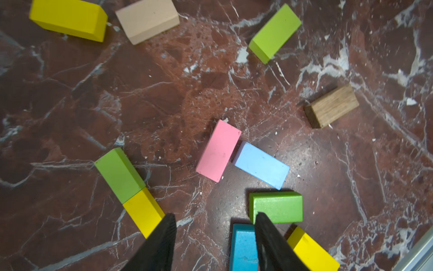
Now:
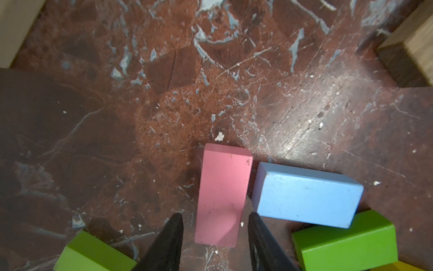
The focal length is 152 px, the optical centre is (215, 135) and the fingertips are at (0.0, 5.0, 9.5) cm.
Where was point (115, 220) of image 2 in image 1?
[145, 148]
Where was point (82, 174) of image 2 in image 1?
[140, 112]
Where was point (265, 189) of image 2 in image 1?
[242, 151]
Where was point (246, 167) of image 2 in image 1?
[237, 135]
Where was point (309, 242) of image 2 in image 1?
[258, 195]
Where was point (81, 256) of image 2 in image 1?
[121, 161]
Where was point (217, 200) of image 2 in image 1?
[217, 149]
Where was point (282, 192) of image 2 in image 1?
[251, 156]
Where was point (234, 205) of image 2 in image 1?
[225, 154]
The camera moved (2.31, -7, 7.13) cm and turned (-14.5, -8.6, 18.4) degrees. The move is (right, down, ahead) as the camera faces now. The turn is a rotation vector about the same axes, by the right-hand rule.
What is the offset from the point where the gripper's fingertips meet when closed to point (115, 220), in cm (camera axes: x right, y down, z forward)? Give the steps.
Same point in image 1: (145, 148)
Lens distortion: small
With the camera's turn undone = (145, 148) rotated by (14.5, 8.6, -18.4) degrees = (172, 127)
Shift in y = 127 − 220 = -93 px
Pixels from centre = 127 − 135 = -8 px
Depth = (focal length × move down − pixels from centre × move ahead) / shift = (152 × (-7) − (-8) × 7.13) / (-93) = (-1064 − (-57.04)) / (-93) = -1006.96 / (-93) = 10.8 cm
Right of the camera ≈ -7.2 cm
Down from the camera ≈ 5.7 cm
From the fingertips = (right, down, depth) − fingertips = (-7.2, 5.7, 10.8) − (0.0, 5.0, 9.5) = (-7.2, 0.7, 1.3) cm
If I closed now, would that point be between the fingertips? no
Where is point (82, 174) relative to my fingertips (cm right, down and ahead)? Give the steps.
Same point in image 1: (140, 112)
Lens distortion: small
With the camera's turn undone = (140, 112) rotated by (14.5, 8.6, -18.4) degrees = (154, 96)
Shift in y = 96 − 174 = -78 px
Pixels from centre = 96 − 135 = -39 px
Depth = (focal length × move down − pixels from centre × move ahead) / shift = (152 × (-7) − (-39) × 7.13) / (-78) = (-1064 − (-278.07)) / (-78) = -785.93 / (-78) = 10.1 cm
Right of the camera ≈ -8.9 cm
Down from the camera ≈ 2.4 cm
From the fingertips = (right, down, depth) − fingertips = (-8.9, 2.4, 10.1) − (0.0, 5.0, 9.5) = (-8.9, -2.6, 0.6) cm
If I closed now, would that point be between the fingertips? no
